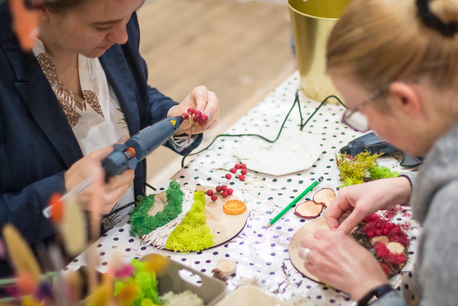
est. length of the white ceramic plate (millimeters) = 164
approx. length of the glue gun at pixel (129, 153) (millimeters) = 266
nearer to lens (the white ceramic plate / the wood slice at pixel (297, 246)) = wood slice
required jaw opening for the glue gun at pixel (129, 153) (millimeters) = 37
